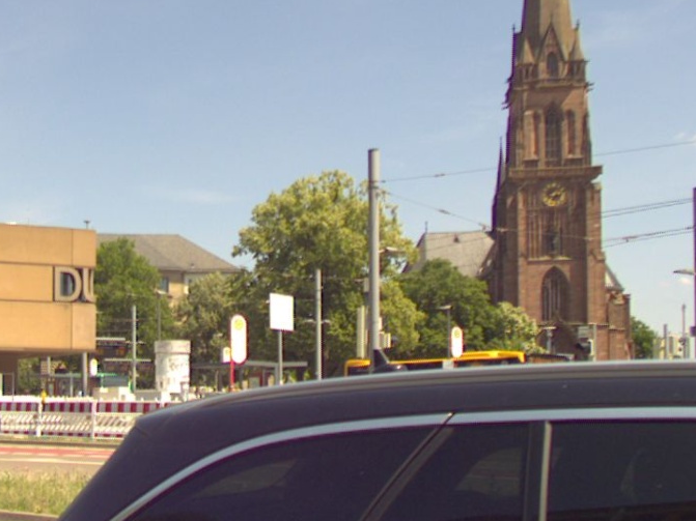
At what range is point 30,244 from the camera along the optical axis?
38.3m

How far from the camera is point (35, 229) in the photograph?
127 feet

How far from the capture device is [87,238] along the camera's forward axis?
39737mm

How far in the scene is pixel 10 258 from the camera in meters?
37.8

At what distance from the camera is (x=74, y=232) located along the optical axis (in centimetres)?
3939

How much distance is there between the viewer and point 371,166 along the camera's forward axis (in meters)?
26.4
